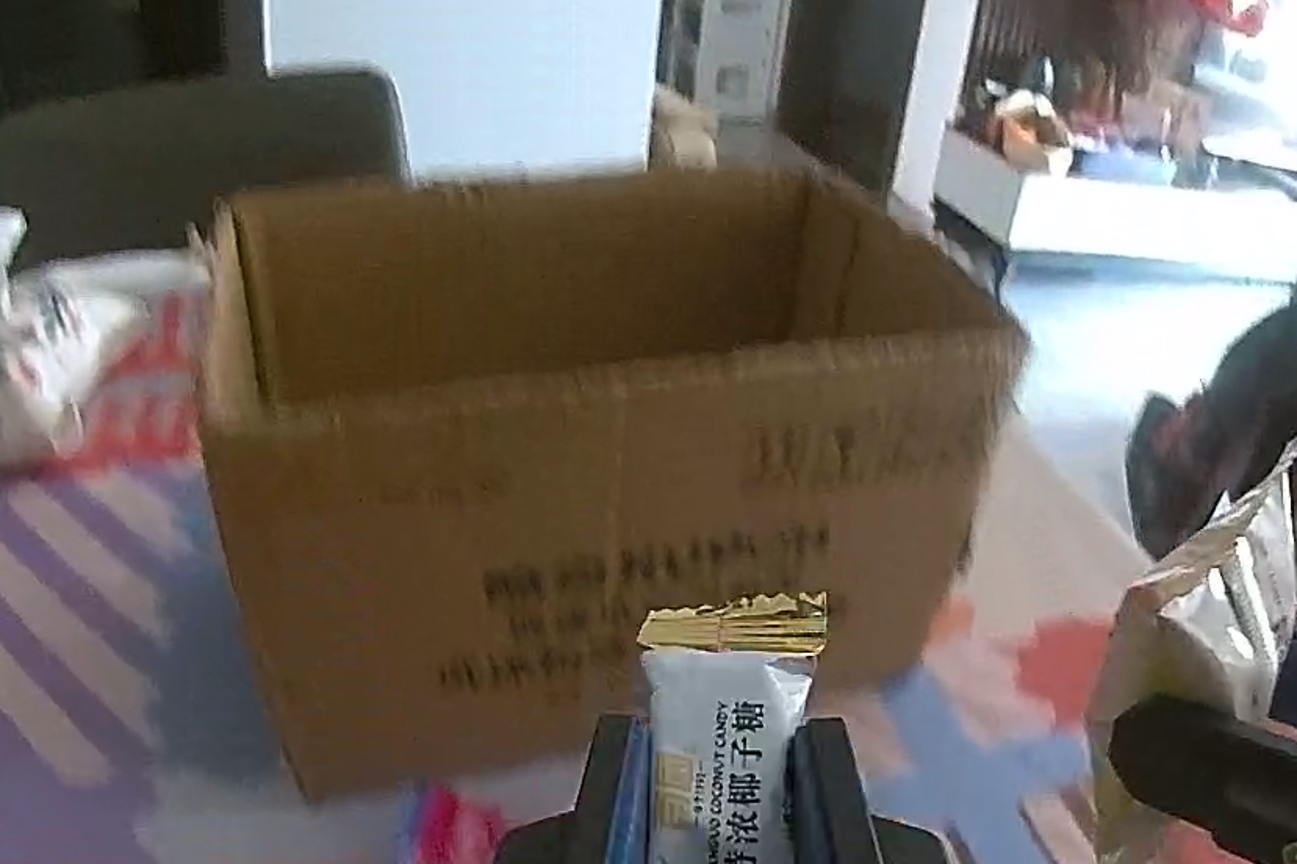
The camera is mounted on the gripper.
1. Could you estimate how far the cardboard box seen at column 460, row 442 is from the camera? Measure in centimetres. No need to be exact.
22 cm.
